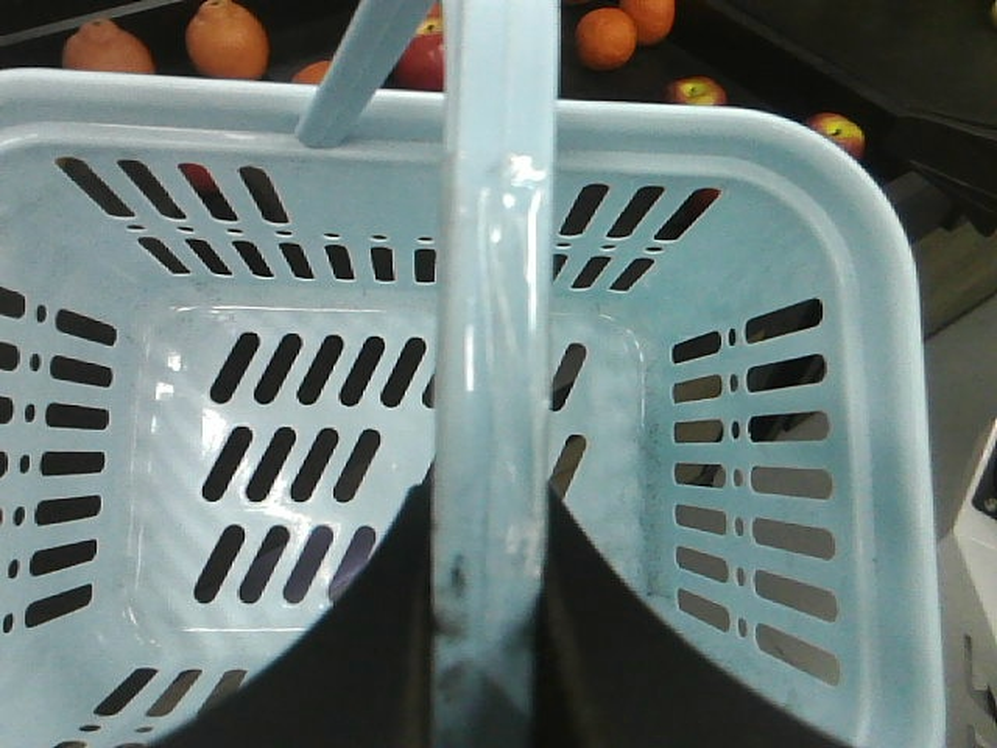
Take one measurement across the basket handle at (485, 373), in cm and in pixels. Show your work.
Real span ≈ 1.4 cm
Edge pixels: (437, 372), (550, 375)
Span in the image = √((550 − 437)² + (375 − 372)²) = 113 px
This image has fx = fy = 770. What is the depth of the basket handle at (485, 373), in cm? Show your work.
Distance from the camera = focal length × real span ÷ span in the image = 770 × 1.4 ÷ 113 = 9.5 cm
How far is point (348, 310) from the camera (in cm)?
32.9
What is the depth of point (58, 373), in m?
0.275
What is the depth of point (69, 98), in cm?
19.1
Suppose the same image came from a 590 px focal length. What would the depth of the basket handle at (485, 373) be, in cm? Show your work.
Distance from the camera = focal length × real span ÷ span in the image = 590 × 1.4 ÷ 113 = 7.3 cm
